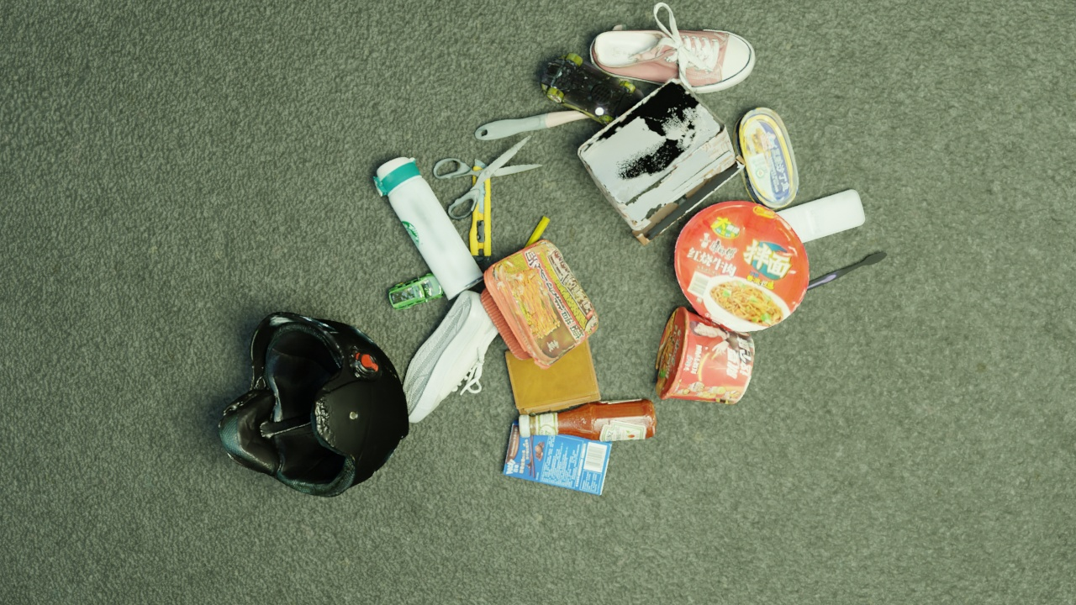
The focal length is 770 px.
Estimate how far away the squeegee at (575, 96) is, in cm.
115.1
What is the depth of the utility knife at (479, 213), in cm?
118.6
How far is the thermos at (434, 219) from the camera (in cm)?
116.9
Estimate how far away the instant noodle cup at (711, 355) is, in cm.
112.0
